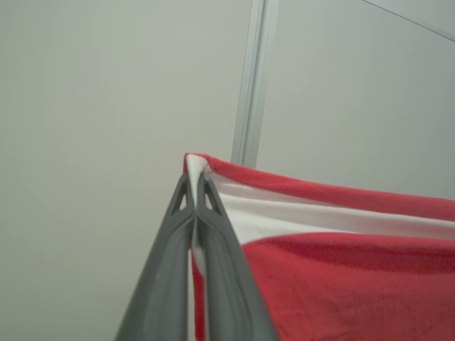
The upright metal strip near x=251, y=80 — depth? No need to be exact. 0.56 m
is the camera less than 1 m away from the spot at pixel x=92, y=16
Reply YES or NO. YES
What distance is there between the spot at pixel x=214, y=134 and the spot at pixel x=20, y=49? No need to be exact. 0.40 m
Need depth of the pale wall near x=39, y=118 from the camera. No need to be exact. 0.38 m
Which is closer to the camera if you compare the spot at pixel x=20, y=49 and the spot at pixel x=312, y=31? The spot at pixel x=20, y=49
